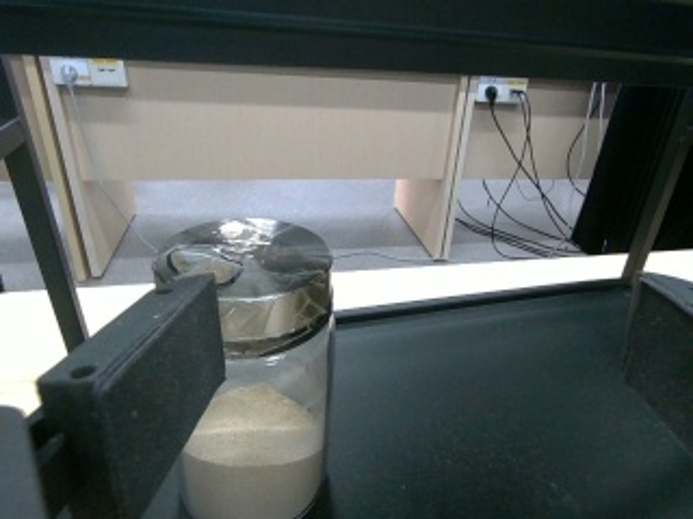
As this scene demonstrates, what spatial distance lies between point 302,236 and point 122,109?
4.529ft

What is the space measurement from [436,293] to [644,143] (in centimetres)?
119.6

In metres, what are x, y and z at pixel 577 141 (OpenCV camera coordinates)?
(0.809, -0.414, 1.581)

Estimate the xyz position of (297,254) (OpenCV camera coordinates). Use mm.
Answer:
(-15, -2, 151)

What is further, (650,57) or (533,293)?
(533,293)

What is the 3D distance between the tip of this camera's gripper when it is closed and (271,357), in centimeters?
5.3

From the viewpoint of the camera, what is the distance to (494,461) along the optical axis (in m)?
0.212

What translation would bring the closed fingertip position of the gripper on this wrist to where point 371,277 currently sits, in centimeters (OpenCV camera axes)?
(0.2, 0.7, 26.3)

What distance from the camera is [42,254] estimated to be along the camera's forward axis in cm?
23.4

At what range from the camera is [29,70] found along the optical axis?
1.230m

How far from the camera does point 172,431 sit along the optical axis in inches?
3.11

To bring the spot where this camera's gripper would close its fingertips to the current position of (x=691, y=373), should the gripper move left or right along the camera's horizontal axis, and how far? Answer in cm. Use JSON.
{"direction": "right", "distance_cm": 3.9}

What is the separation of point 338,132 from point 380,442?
4.414ft

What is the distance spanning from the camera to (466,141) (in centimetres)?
153.8

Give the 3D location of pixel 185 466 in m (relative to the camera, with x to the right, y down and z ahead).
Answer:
(-0.056, 0.072, 0.168)

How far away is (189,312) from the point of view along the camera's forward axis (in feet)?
0.277

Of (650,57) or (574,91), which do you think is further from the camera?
(574,91)

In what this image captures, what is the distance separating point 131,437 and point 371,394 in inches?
7.56

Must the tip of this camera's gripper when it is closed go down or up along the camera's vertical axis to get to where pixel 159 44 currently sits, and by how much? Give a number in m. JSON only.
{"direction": "up", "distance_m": 0.096}

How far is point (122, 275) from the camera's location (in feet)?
5.214

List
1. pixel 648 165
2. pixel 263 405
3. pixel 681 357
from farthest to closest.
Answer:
pixel 648 165, pixel 263 405, pixel 681 357

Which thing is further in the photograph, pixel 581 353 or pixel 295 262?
pixel 581 353

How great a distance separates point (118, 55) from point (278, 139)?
1.290 metres

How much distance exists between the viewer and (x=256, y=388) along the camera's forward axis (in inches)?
5.60

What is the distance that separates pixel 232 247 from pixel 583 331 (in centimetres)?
25.3

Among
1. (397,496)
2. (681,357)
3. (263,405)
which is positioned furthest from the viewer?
(397,496)

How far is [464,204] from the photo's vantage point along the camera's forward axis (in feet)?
6.509
